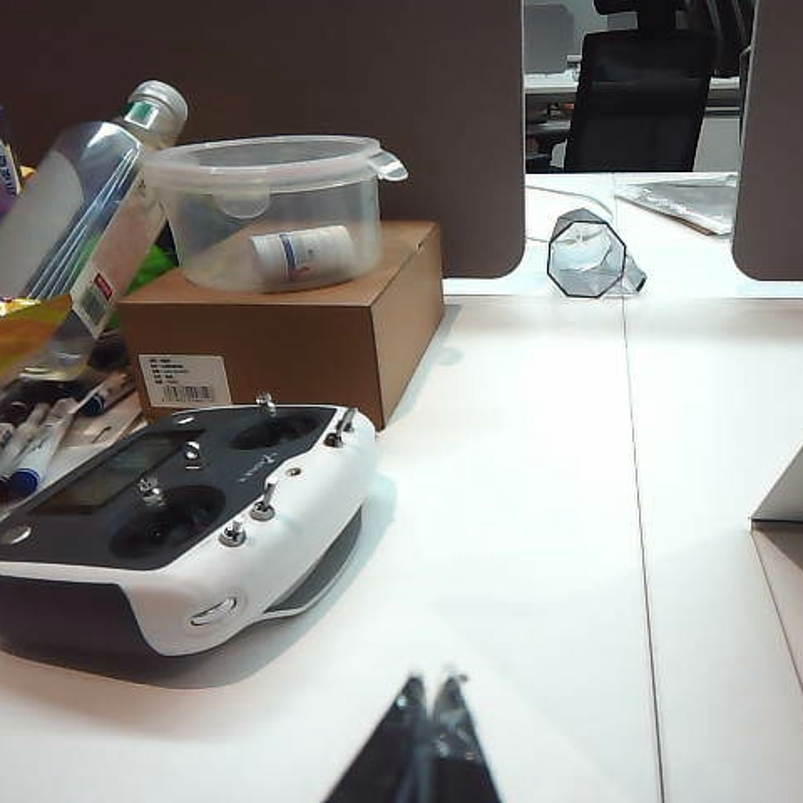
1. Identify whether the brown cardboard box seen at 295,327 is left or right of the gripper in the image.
left
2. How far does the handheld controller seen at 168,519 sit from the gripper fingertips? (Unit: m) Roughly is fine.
about 0.27 m
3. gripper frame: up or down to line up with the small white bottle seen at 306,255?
down
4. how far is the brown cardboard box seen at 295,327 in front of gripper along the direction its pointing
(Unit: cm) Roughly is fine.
about 37 cm
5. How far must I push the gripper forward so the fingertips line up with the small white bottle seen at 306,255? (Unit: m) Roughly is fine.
about 0.40 m
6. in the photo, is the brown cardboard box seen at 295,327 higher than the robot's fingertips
yes
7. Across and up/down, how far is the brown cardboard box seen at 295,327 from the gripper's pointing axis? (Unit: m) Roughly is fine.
0.14 m to the left, 0.09 m down
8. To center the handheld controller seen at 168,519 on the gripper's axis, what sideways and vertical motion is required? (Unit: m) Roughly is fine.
0.15 m to the left, 0.11 m down
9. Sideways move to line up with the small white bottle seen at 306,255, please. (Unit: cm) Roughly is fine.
14 cm to the left
